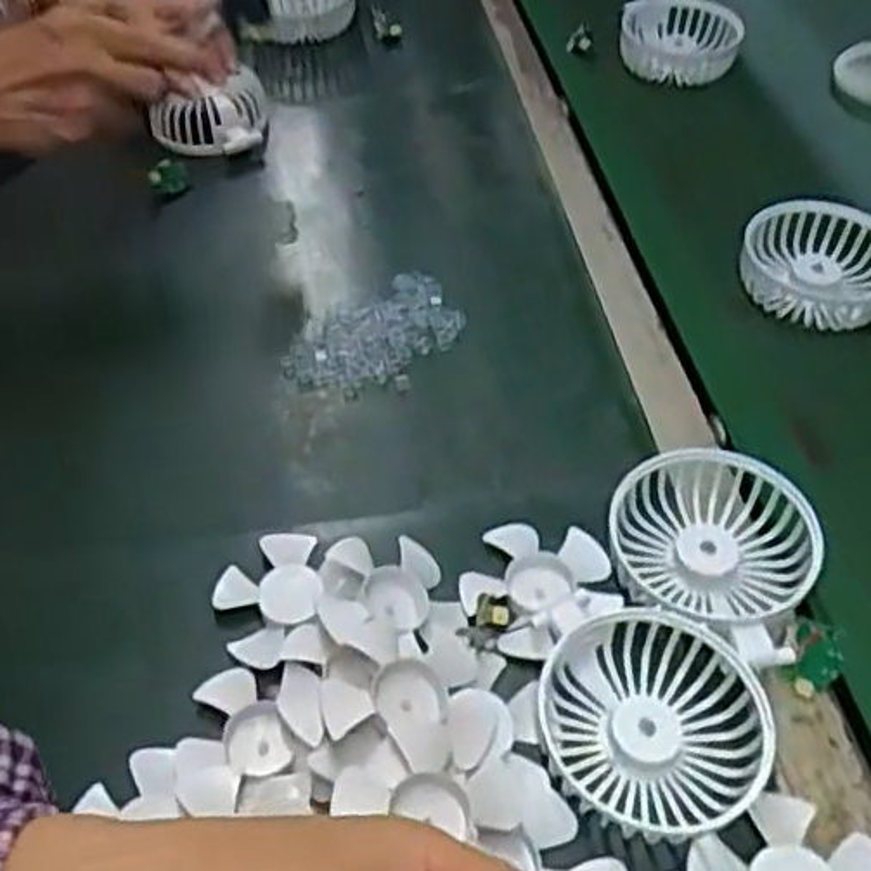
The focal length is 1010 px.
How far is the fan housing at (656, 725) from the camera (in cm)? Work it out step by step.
Opposite edges: (537, 723), (774, 723)
Actual size ≈ 9.6 cm
Apparent size = 774 - 537 = 237 px
Depth = focal length * actual size / apparent size = 1010 * 9.6 / 237 = 40.9 cm
